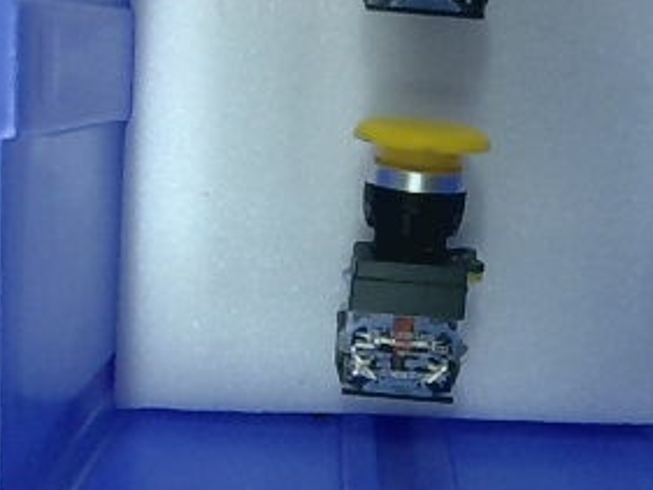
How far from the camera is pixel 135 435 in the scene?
321 millimetres

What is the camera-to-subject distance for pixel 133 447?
314mm

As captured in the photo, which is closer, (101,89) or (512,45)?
(101,89)

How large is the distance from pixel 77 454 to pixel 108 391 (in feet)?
0.12

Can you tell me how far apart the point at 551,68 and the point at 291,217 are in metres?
0.09

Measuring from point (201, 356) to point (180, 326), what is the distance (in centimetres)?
1.1

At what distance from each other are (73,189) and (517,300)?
0.456 ft

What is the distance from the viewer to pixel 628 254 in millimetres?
328

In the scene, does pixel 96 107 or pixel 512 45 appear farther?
pixel 512 45

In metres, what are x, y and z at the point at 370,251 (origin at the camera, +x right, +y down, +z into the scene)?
(0.013, 0.002, 0.308)

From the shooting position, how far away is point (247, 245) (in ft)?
1.08

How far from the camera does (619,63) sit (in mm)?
319

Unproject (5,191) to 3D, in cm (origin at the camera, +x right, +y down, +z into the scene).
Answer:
(-6.7, -1.1, 22.5)

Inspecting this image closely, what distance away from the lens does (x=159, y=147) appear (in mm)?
325

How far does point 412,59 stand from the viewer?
1.050 feet

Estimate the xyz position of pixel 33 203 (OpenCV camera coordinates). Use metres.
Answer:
(-0.066, -0.009, 0.243)

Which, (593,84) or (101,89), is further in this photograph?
(593,84)

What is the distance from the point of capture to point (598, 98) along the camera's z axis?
1.054 feet

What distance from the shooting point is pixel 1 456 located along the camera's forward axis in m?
0.23

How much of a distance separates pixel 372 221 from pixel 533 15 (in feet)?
0.26
